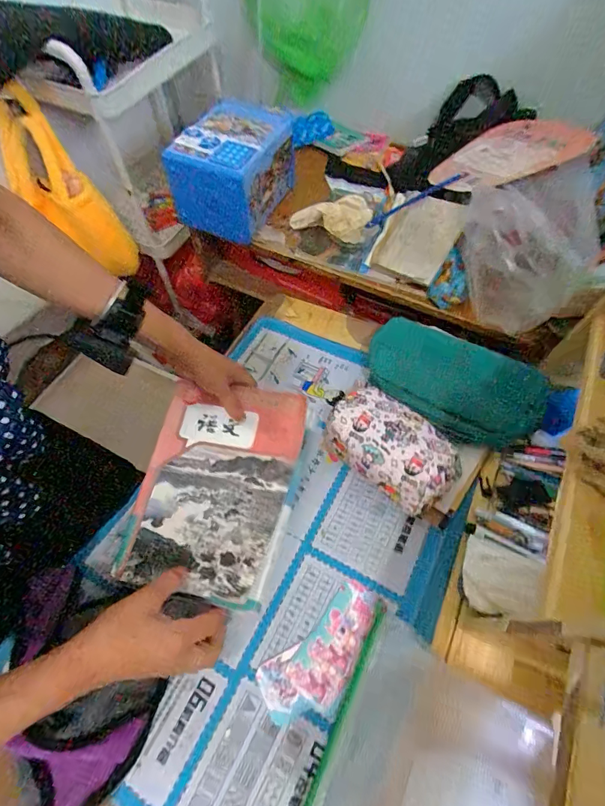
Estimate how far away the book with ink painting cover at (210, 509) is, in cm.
47.7
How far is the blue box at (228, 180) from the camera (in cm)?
68.4
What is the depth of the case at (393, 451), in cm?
49.8
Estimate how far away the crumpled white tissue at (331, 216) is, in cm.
65.2
